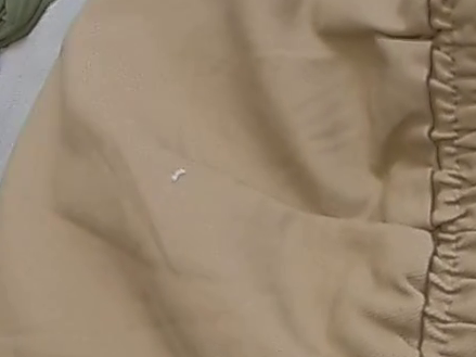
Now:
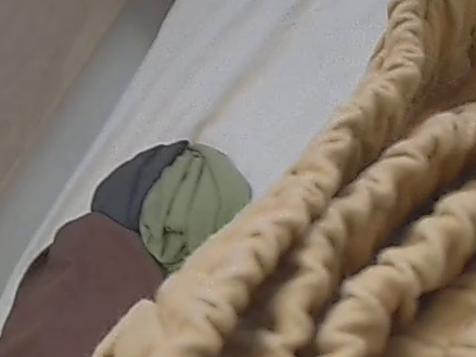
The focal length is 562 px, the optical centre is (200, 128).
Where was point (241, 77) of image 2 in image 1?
out of view
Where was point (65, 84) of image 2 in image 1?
out of view
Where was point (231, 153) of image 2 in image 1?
out of view
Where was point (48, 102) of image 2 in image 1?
out of view
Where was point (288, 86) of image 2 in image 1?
out of view
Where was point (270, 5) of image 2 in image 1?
out of view
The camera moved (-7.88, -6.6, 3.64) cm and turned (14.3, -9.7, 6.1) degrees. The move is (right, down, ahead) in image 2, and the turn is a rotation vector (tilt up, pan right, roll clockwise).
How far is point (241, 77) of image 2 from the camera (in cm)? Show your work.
Match in image 1: out of view, so can't triangulate
Depth: about 62.1 cm
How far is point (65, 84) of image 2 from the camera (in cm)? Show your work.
Match in image 1: out of view, so can't triangulate
Depth: about 110.1 cm
